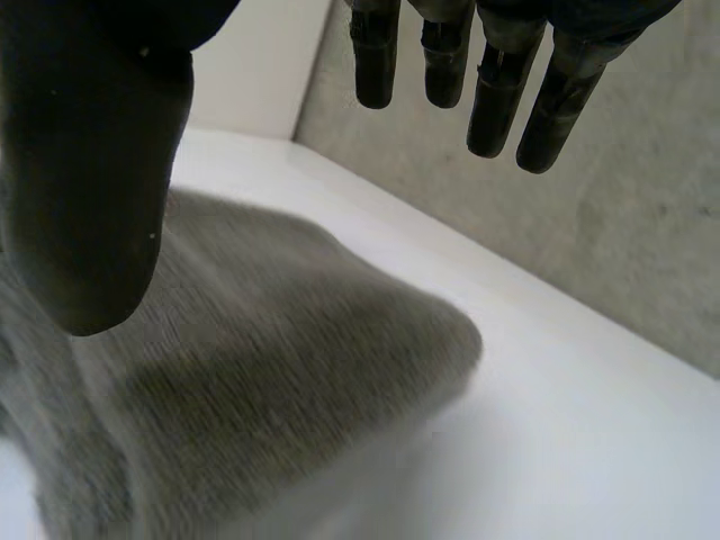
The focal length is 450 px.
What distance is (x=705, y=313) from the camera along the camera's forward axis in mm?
521

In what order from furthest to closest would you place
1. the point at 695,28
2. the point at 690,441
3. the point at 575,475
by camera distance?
the point at 695,28, the point at 690,441, the point at 575,475

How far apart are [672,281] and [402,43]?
554 millimetres

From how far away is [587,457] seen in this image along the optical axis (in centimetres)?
30.2

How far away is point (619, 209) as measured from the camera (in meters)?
0.571

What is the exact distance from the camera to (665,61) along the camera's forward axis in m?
0.526

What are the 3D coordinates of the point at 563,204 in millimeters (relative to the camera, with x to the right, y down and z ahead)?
(289, -87, 616)

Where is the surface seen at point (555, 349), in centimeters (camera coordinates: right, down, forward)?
(19.7, 8.2, 43.7)

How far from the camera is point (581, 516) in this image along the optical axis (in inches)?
10.01

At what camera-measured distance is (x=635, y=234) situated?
562mm

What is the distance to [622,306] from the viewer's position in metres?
0.578

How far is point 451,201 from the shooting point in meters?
0.728

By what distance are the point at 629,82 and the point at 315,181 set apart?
449mm

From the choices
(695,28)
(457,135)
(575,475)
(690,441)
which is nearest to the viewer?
(575,475)

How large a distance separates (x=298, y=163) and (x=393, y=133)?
6.96 inches

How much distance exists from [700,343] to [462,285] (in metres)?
0.299

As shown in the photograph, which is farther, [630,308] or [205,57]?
[205,57]

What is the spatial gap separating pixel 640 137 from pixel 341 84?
0.530 m

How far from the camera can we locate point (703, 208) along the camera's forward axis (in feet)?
1.689

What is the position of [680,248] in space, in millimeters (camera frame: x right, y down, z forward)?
(393, -22, 532)

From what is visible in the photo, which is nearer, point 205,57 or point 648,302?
point 648,302

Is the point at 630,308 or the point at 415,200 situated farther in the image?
the point at 415,200

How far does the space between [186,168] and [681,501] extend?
586 millimetres
